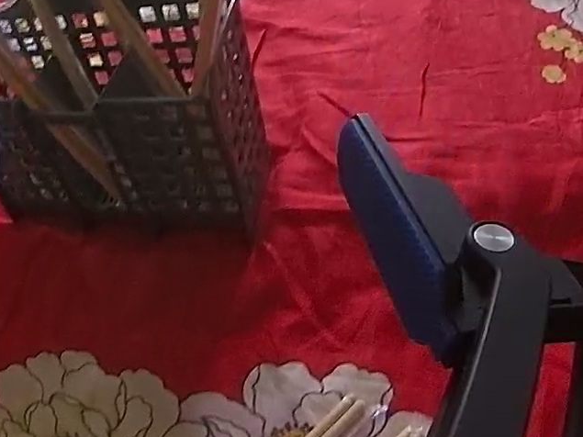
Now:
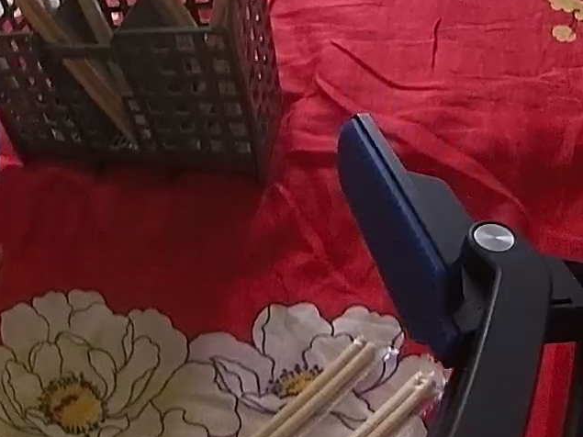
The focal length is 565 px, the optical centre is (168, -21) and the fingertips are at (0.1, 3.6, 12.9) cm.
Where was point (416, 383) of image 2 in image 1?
out of view
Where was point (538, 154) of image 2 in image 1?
[527, 204]
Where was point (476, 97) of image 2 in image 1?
[464, 147]
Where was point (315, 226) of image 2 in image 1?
[303, 284]
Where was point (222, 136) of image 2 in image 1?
[208, 196]
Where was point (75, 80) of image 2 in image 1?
[60, 144]
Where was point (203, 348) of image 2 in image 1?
[194, 408]
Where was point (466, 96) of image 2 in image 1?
[455, 146]
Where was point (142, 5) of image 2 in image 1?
[125, 70]
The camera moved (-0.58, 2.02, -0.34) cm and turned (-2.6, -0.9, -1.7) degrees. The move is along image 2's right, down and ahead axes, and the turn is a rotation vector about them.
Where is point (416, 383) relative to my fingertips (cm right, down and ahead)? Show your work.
Same point in image 1: out of view, so can't triangulate
Depth by eye ≈ 16.7 cm
Right of the camera ≈ 10.0 cm
Down from the camera ≈ 16.2 cm
From the fingertips = (right, down, depth) - fingertips = (10.0, 16.2, 16.7) - (0.1, 3.6, 12.9) = (9.9, 12.6, 3.8) cm
Between the fingers? no
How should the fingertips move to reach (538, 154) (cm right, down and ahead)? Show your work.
Same point in image 1: (527, 204)
Lens distortion: too large to triangulate
Depth by eye ≈ 23.3 cm
Right of the camera ≈ 18.9 cm
Down from the camera ≈ 8.9 cm
From the fingertips = (right, down, depth) - fingertips = (18.9, 8.9, 23.3) - (0.1, 3.6, 12.9) = (18.8, 5.3, 10.4) cm
Between the fingers? no
